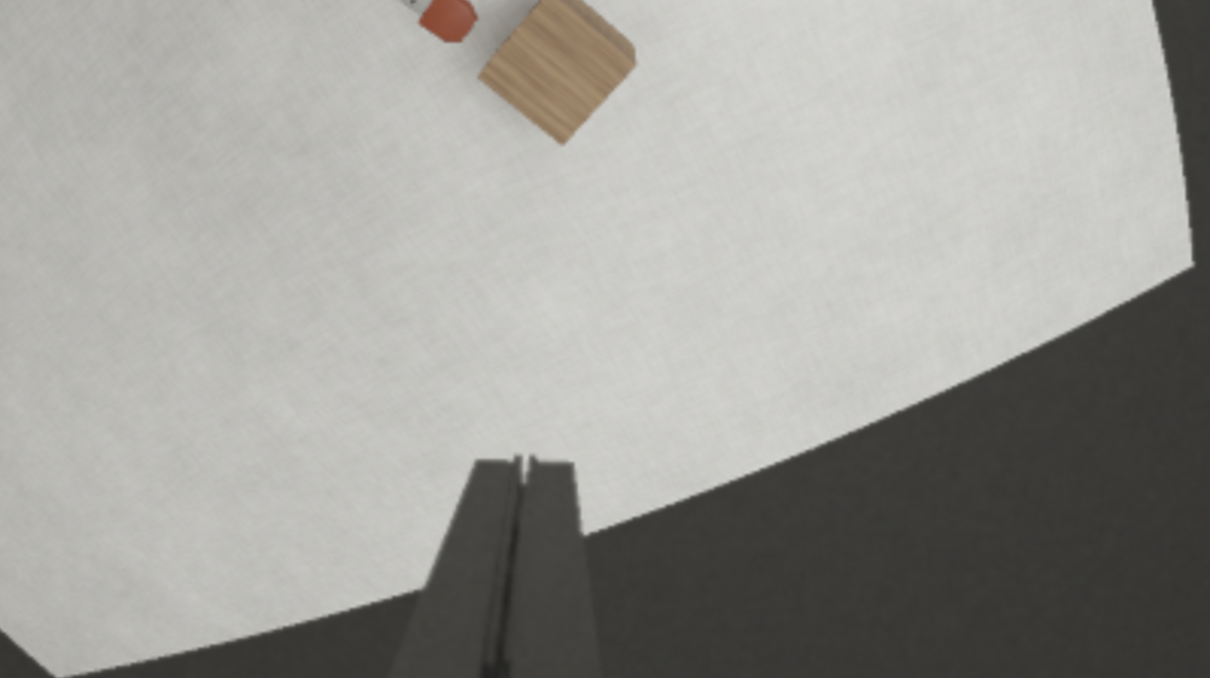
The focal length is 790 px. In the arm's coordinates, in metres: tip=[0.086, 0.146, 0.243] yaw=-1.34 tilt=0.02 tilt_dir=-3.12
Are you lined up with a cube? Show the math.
Cube: pixel (560, 62)
Spot straight below the gripper: (583, 96)
Offset right in the picture ≈ -0.007 m
Offset up in the picture ≈ 0.013 m
Picture right, in the arm's axes = (cos(yaw), sin(yaw)) = (cos(-1.34), sin(-1.34)) = (0.229, -0.973)
Picture up, in the arm's axes = (-sin(yaw), cos(yaw)) = (0.973, 0.229)
Move = offset right × picture right + offset up × picture up = -0.007 × (0.229, -0.973) + 0.013 × (0.973, 0.229) = (0.011, 0.010) m
Goal = tip + move = (0.086, 0.146) + (0.011, 0.010) = (0.097, 0.156) m
Length of the move = √(0.011² + 0.010²) = 0.015 m
Lined up (within 0.02 m)? 0.015 < 0.02, so yes
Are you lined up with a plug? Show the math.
Plug: pixel (439, 10)
Spot straight below the gripper: (583, 96)
Offset right in the picture ≈ -0.056 m
Offset up in the picture ≈ 0.027 m
Picture right, in the arm's axes = (cos(yaw), sin(yaw)) = (cos(-1.34), sin(-1.34)) = (0.229, -0.973)
Picture up, in the arm's axes = (-sin(yaw), cos(yaw)) = (0.973, 0.229)
Move = offset right × picture right + offset up × picture up = -0.056 × (0.229, -0.973) + 0.027 × (0.973, 0.229) = (0.013, 0.061) m
Goal = tip + move = (0.086, 0.146) + (0.013, 0.061) = (0.099, 0.207) m
Length of the move = √(0.013² + 0.061²) = 0.062 m
Lined up (within 0.02 m)? 0.062 ≥ 0.02, so no
